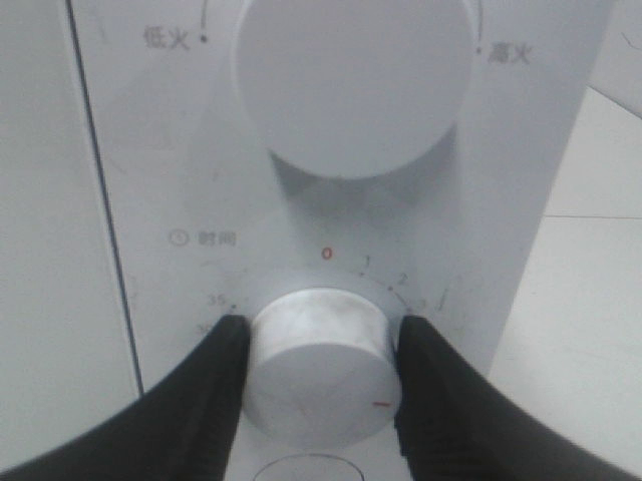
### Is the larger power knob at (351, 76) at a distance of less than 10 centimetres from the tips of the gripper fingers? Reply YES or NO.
YES.

